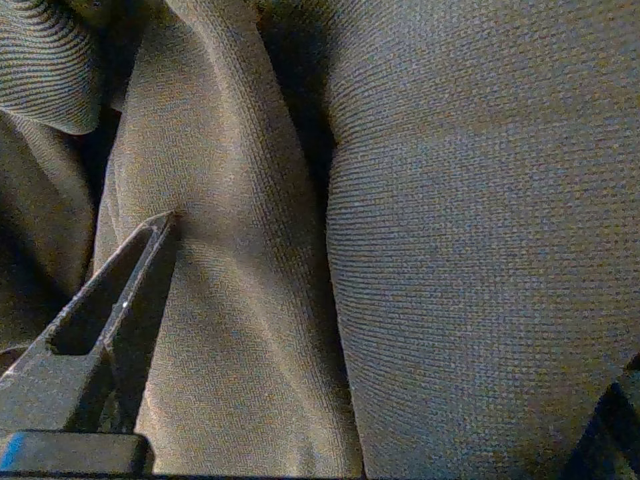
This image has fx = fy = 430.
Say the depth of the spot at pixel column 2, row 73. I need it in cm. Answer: Close to 11 cm.
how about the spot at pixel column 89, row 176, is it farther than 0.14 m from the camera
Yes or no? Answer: yes
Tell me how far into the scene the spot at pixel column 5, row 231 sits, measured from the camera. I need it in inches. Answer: The camera is 8 in from the spot at pixel column 5, row 231.
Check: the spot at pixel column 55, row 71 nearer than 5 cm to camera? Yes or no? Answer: no
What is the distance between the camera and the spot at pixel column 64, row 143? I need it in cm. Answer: About 17 cm.
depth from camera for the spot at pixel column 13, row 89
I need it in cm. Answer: Looks like 11 cm.
